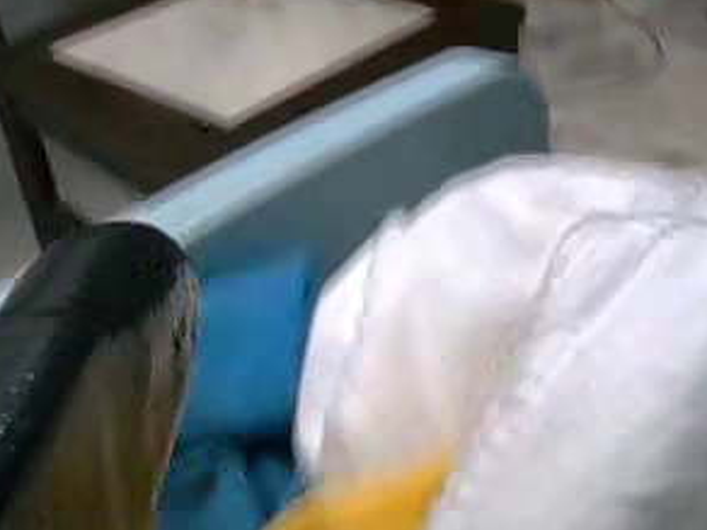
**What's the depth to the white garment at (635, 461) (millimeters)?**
84 mm.

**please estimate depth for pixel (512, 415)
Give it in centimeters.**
9.0 cm.

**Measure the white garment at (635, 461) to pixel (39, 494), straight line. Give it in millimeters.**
48 mm.

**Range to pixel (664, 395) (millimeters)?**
84 mm.

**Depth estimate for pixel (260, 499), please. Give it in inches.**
10.2 in.

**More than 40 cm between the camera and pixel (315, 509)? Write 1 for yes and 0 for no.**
0

